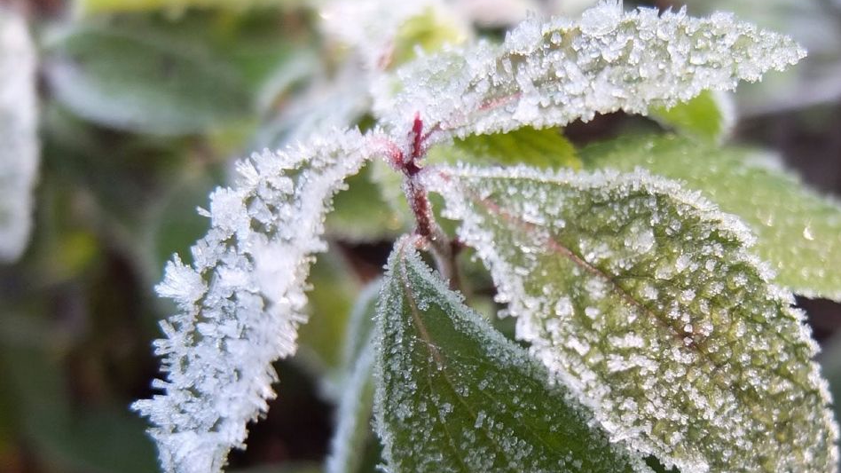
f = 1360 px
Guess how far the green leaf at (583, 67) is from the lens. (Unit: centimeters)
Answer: Roughly 9 cm from the viewpoint.
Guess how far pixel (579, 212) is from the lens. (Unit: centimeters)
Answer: Roughly 9 cm from the viewpoint.
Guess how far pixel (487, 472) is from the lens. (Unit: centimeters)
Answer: Roughly 9 cm from the viewpoint.
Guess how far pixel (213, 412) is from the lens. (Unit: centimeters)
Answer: Roughly 9 cm from the viewpoint.
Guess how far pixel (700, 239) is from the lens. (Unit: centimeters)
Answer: Roughly 9 cm from the viewpoint.
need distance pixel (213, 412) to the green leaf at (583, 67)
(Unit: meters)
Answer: They're about 0.03 m apart.
